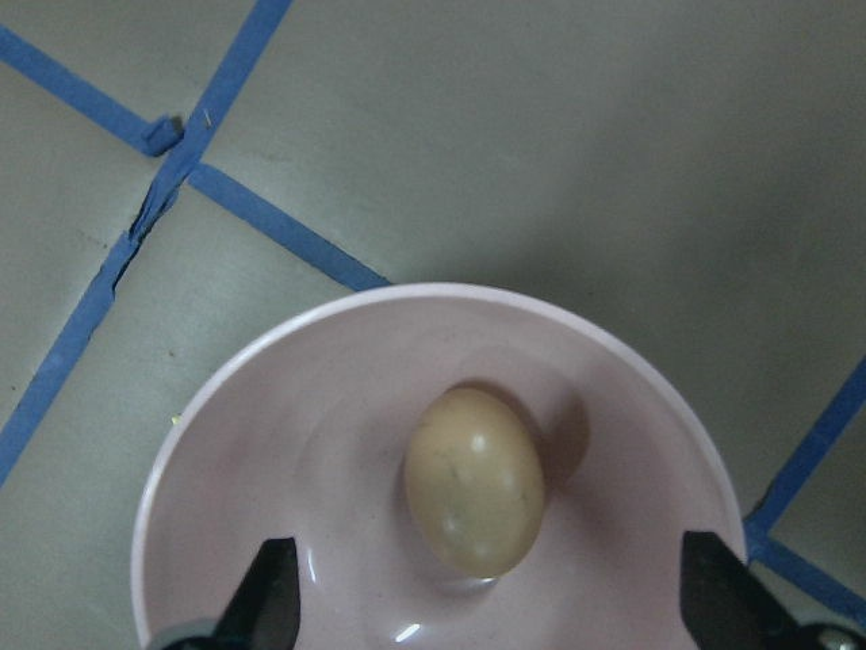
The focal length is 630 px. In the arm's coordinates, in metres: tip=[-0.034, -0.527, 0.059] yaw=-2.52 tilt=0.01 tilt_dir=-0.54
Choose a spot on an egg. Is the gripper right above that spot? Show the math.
Egg: pixel (474, 480)
Where the gripper would land: (480, 521)
Error right in the picture ~ -0.001 m
Error up in the picture ~ 0.012 m
Picture right, in the arm's axes = (cos(yaw), sin(yaw)) = (cos(-2.52), sin(-2.52)) = (-0.813, -0.582)
Picture up, in the arm's axes = (-sin(yaw), cos(yaw)) = (0.582, -0.813)
Move = error right * picture right + error up * picture up = -0.001 * (-0.813, -0.582) + 0.012 * (0.582, -0.813) = (0.008, -0.009) m
Target = tip + move = (-0.034, -0.527) + (0.008, -0.009) = (-0.026, -0.536) m
Length of the move = sqrt(0.008**2 + (-0.009)**2) = 0.012 m
Lined up (within 0.02 m)? 0.012 < 0.02, so yes
